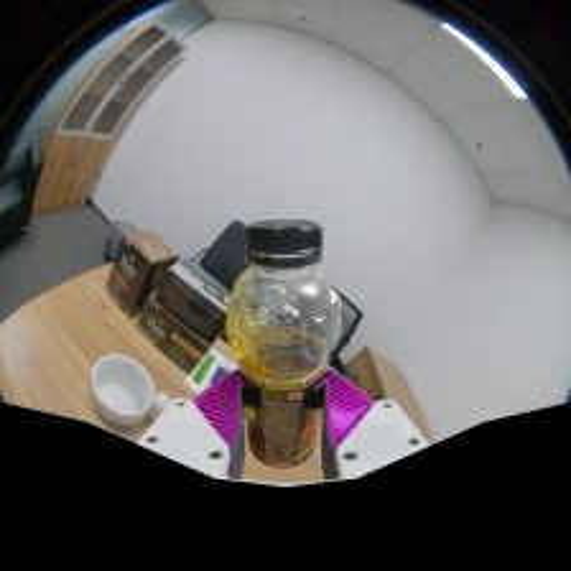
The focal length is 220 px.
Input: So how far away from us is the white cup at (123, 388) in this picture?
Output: About 0.24 m
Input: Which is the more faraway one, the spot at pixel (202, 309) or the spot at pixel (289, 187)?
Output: The spot at pixel (289, 187)
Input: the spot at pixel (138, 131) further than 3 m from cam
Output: No
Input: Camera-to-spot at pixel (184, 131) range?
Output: About 1.32 m
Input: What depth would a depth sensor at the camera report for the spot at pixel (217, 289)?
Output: About 0.38 m
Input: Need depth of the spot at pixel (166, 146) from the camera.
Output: About 1.37 m
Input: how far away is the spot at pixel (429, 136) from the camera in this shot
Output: About 1.19 m
